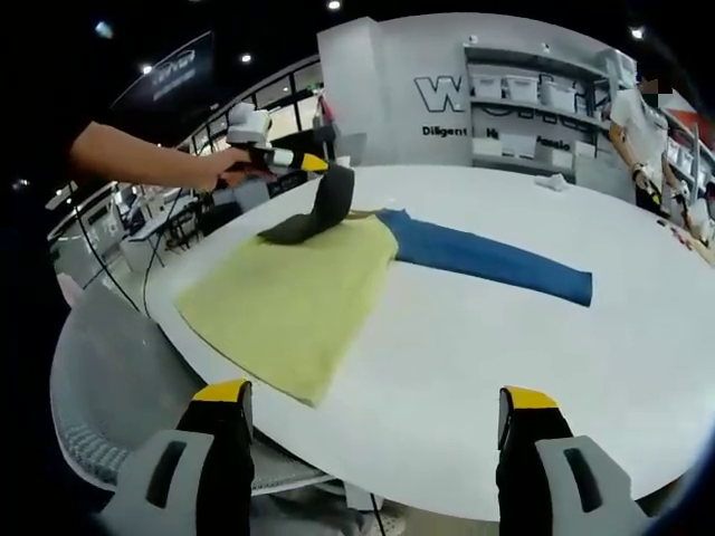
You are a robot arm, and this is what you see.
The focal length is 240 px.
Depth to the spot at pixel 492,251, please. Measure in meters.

About 0.338 m

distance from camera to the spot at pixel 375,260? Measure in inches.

About 13.7 in

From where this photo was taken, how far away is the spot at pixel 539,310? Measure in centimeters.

About 22.7 cm

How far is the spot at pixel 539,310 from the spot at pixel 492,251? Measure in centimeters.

About 13.8 cm

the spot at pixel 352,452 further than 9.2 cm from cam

Yes

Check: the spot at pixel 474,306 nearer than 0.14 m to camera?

No

